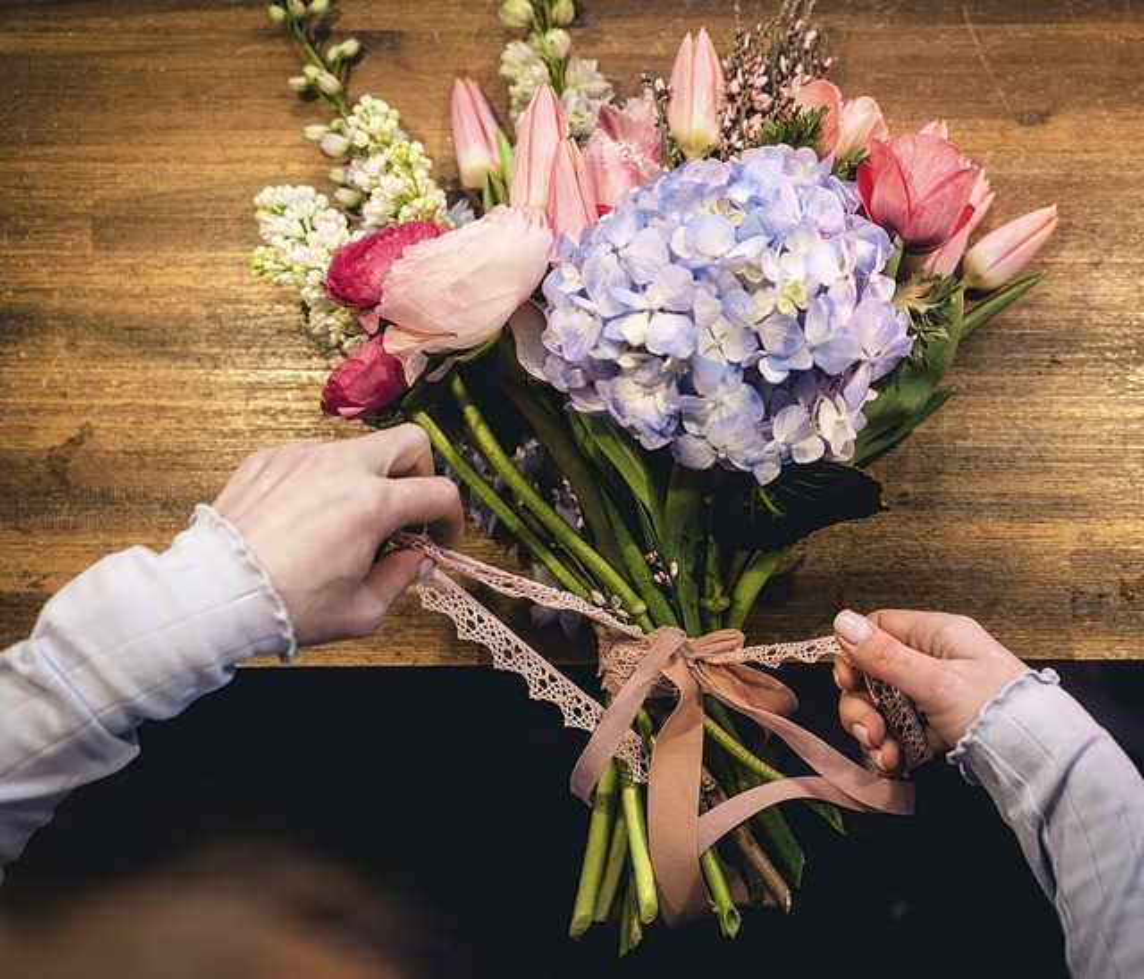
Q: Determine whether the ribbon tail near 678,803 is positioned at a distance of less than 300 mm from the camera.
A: no
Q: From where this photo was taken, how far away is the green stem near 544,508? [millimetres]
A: I'd say 776 mm.
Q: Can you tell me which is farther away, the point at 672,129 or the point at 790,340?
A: That would be the point at 672,129.
